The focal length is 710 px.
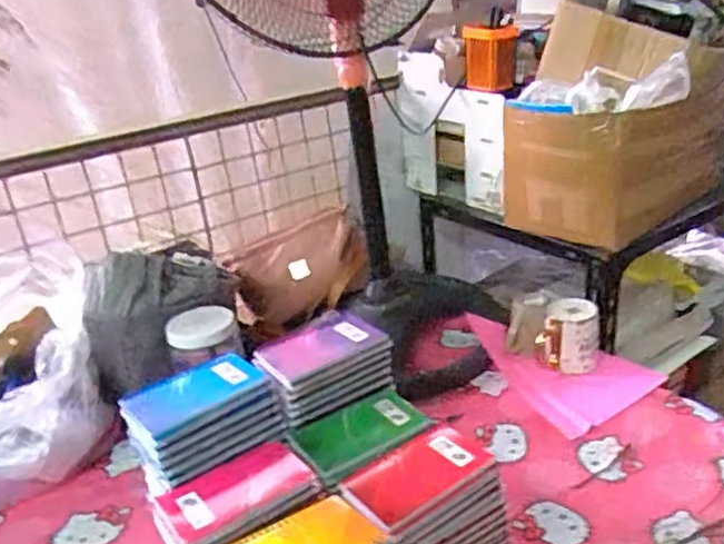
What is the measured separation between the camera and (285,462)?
0.740 meters

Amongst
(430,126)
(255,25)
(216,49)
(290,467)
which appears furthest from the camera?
(216,49)

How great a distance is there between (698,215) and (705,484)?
546mm

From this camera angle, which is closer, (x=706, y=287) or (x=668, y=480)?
(x=668, y=480)

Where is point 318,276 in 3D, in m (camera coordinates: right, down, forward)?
(-0.074, 0.008, 1.242)

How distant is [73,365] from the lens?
100.1 centimetres

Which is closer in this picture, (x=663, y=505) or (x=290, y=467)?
(x=290, y=467)

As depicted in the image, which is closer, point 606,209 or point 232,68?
point 606,209

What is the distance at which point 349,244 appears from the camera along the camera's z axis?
1.258 meters

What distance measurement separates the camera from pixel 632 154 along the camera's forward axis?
1.024m

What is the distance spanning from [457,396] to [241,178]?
1.795ft

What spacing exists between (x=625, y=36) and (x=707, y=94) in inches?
9.33

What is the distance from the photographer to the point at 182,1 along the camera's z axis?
206.1cm

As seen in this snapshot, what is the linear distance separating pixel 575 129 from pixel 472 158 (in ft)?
0.988

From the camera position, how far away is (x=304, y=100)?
1.257 m

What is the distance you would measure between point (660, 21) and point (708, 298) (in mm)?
576

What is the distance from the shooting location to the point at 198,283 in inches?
43.32

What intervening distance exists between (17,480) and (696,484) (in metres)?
0.860

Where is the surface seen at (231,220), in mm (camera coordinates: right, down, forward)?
(-229, -91, 1278)

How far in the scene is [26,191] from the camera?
1.084 m

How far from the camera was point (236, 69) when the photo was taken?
2.224 metres

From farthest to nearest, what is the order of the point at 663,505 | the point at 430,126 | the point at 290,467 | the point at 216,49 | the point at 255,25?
the point at 216,49 > the point at 430,126 > the point at 255,25 > the point at 663,505 > the point at 290,467

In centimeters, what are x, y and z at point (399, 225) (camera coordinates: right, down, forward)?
(8.0, -9.8, 147.5)
